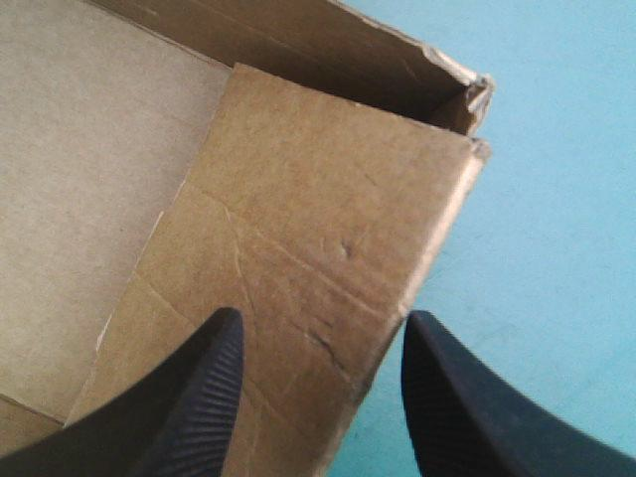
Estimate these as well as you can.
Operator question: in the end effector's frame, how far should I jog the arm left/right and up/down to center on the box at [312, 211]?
left by 3 mm and up by 26 mm

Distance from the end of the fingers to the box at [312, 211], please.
36 mm

